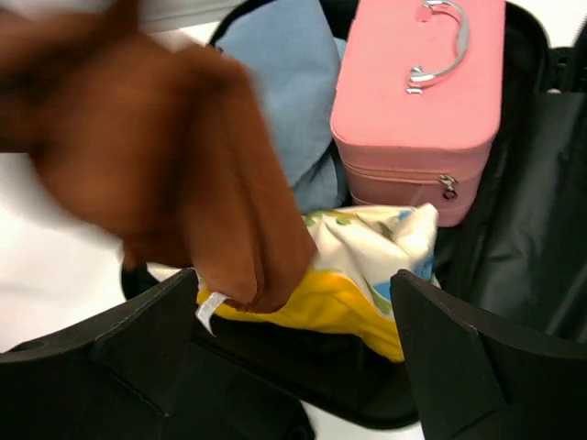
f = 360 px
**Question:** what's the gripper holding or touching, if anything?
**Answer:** looks like a brown cloth

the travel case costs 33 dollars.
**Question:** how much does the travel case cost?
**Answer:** it costs 33 dollars.

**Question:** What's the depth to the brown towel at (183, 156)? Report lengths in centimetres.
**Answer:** About 17.3 centimeters.

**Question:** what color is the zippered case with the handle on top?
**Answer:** pink

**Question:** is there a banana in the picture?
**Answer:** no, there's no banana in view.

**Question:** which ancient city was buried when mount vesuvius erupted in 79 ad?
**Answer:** pompeii was buried by that eruption.

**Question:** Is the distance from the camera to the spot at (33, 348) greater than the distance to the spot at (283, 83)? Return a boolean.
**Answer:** False

